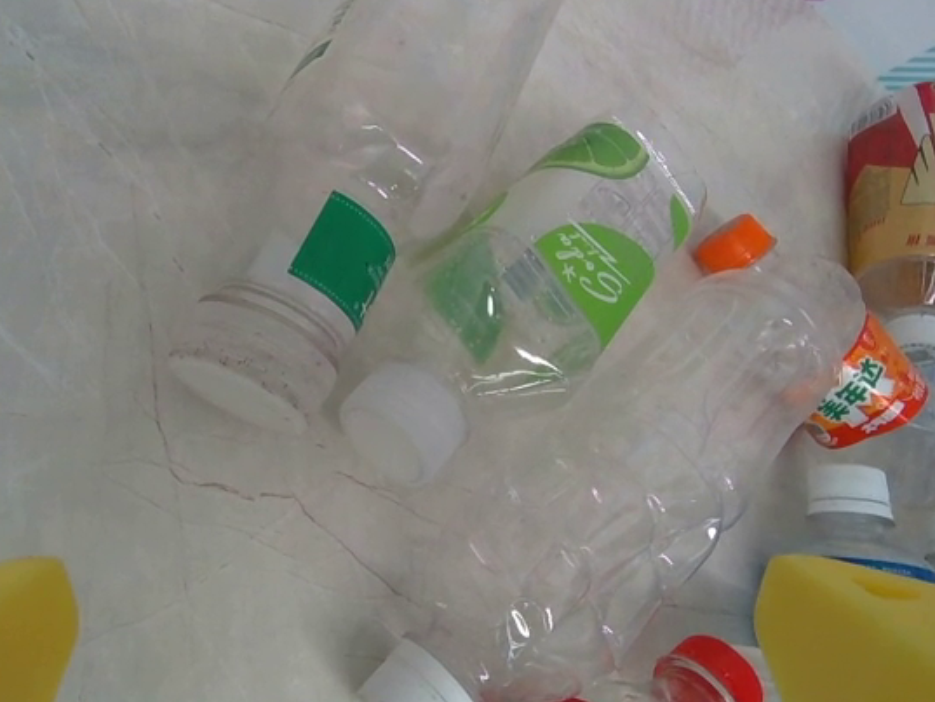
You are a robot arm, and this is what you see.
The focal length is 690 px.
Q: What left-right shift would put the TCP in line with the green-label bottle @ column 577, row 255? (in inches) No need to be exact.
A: 2 inches to the right
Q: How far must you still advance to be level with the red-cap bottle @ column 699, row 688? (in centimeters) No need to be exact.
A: 8 centimeters
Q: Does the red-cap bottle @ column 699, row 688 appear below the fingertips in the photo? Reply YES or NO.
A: YES
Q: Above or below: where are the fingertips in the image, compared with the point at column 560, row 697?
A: above
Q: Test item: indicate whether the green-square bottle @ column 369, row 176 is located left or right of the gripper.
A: left
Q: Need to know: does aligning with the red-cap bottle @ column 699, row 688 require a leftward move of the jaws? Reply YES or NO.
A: NO
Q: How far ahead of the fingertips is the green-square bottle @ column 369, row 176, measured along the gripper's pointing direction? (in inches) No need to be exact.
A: 4 inches
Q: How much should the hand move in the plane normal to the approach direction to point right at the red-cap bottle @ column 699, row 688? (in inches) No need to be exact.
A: 4 inches to the right and 5 inches down
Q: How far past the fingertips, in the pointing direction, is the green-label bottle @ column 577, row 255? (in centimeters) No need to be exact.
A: 13 centimeters
